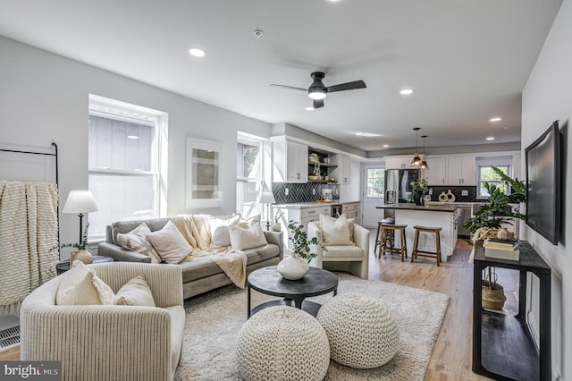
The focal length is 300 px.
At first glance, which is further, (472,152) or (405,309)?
(472,152)

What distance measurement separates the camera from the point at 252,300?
3324 mm

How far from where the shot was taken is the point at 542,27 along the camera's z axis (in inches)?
91.8

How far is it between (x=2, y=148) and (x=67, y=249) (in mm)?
1084

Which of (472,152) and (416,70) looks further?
(472,152)

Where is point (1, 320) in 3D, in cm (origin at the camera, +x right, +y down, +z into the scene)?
(-250, 114, 267)

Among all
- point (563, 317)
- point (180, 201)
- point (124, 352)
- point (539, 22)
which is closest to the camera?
point (124, 352)

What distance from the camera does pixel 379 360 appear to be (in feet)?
6.86

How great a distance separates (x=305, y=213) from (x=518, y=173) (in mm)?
5603

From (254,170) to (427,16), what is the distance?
420cm

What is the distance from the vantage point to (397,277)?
4.28 m

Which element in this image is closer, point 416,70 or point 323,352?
point 323,352

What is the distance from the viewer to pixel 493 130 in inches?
243

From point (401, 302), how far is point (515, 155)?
630 cm

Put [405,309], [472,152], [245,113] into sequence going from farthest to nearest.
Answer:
[472,152] → [245,113] → [405,309]

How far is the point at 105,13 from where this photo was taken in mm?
2232

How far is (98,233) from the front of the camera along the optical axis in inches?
139

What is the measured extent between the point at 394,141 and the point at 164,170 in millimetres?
5894

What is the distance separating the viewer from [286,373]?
1777 mm

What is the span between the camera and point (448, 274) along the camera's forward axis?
4488mm

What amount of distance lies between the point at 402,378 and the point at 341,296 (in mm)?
641

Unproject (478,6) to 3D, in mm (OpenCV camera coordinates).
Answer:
(1323, -1262, 2092)

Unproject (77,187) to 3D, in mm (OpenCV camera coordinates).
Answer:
(-2185, -33, 3188)
